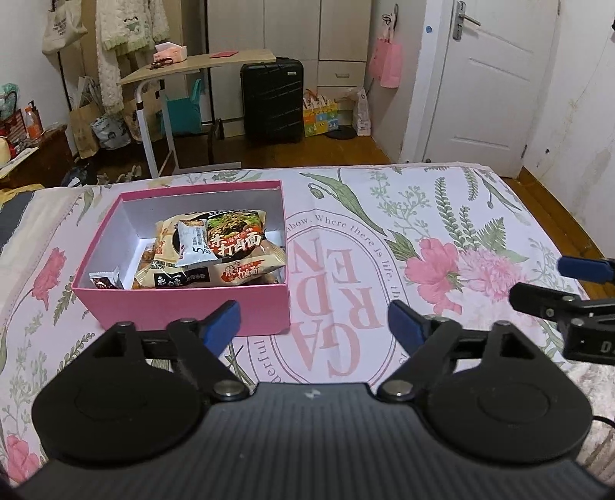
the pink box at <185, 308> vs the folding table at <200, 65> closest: pink box
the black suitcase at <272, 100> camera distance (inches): 59.3
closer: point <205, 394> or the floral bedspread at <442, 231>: point <205, 394>
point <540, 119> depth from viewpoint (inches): 50.7
